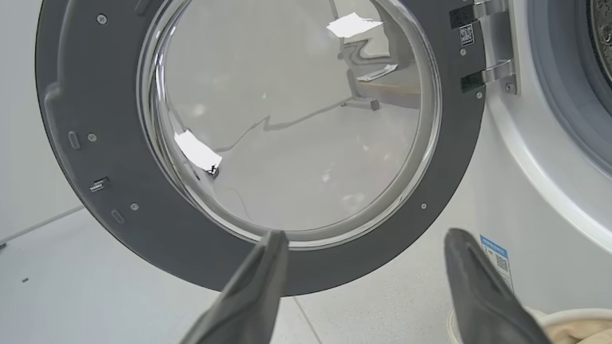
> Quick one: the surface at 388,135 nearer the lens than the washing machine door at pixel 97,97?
No.
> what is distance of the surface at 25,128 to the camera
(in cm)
184.4 centimeters.
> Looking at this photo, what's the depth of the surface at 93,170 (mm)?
397 millimeters.
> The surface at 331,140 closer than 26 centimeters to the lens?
No.
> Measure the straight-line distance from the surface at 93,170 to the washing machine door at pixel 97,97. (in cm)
6.8 centimeters.
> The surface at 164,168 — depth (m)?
0.409 meters.
